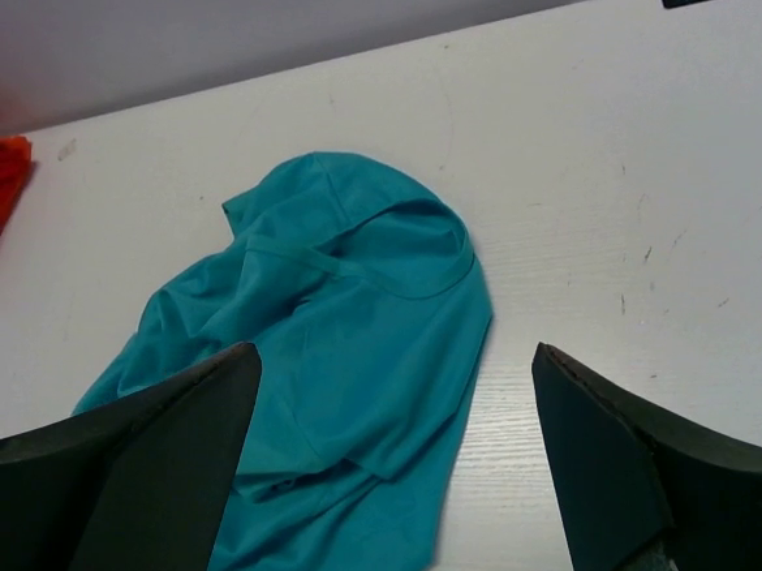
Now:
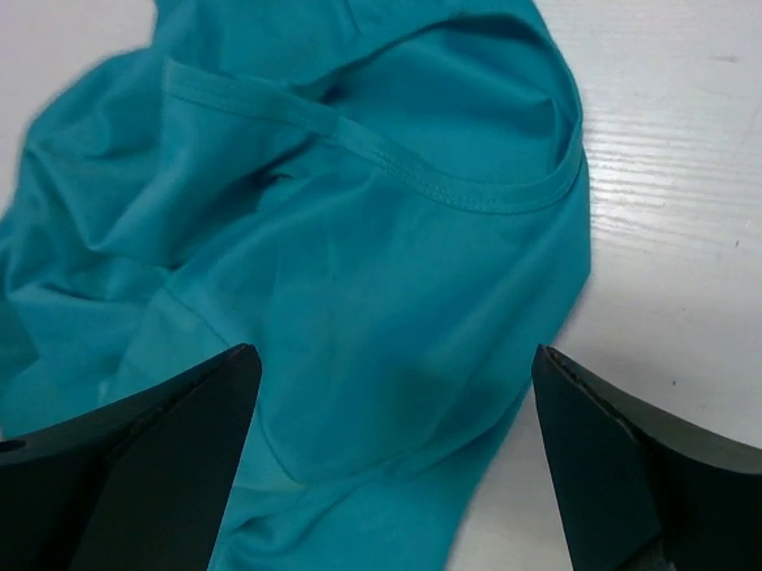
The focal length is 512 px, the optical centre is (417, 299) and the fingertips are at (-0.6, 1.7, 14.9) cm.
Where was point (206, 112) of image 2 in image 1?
[268, 257]
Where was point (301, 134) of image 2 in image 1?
[318, 274]
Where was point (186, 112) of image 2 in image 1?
[257, 257]
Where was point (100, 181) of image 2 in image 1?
[199, 306]
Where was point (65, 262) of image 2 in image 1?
[162, 368]
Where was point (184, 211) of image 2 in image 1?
[249, 313]
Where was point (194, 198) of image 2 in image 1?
[256, 305]
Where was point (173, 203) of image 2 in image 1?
[244, 306]
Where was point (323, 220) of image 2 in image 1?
[332, 309]
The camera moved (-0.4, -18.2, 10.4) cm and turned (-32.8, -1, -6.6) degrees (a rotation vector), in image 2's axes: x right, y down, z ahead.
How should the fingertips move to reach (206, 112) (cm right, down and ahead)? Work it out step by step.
Same point in image 1: (268, 257)
Lens distortion: small
Without the rotation = (268, 257) rotated by (32.8, 1, 6.6) degrees = (267, -116)
Shift in y = -116 - 112 = -228 px
Pixels from centre = -116 - 299 = -415 px
Depth = (focal length × move down - pixels from centre × move ahead) / shift = (512 × (-18.2) - (-415) × 10.4) / (-228) = (-9318.4 - (-4316)) / (-228) = -5002.4 / (-228) = 21.9 cm
Right of the camera = (x - centre x) × depth / focal length = (206 - 417) × 21.9 / 512 = -9.0 cm
Down from the camera = (y - centre y) × depth / focal length = (112 - 299) × 21.9 / 512 = -8.0 cm
Offset = (right, down, depth) - fingertips = (-9.0, -8.0, 21.9) - (-0.6, 1.7, 14.9) = (-8.4, -9.7, 7.0) cm
If I closed now, would that point be between the fingertips? no
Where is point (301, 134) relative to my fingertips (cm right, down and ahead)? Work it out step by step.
Same point in image 1: (318, 274)
Lens distortion: small
Without the rotation = (318, 274) rotated by (32.8, 1, 6.6) degrees = (330, -81)
Shift in y = -81 - 134 = -215 px
Pixels from centre = -81 - 299 = -380 px
Depth = (focal length × move down - pixels from centre × move ahead) / shift = (512 × (-18.2) - (-380) × 10.4) / (-215) = (-9318.4 - (-3952)) / (-215) = -5366.4 / (-215) = 25.0 cm
Right of the camera = (x - centre x) × depth / focal length = (301 - 417) × 25.0 / 512 = -5.7 cm
Down from the camera = (y - centre y) × depth / focal length = (134 - 299) × 25.0 / 512 = -8.1 cm
Offset = (right, down, depth) - fingertips = (-5.7, -8.1, 25.0) - (-0.6, 1.7, 14.9) = (-5.1, -9.8, 10.1) cm
If I closed now, would that point be between the fingertips? no
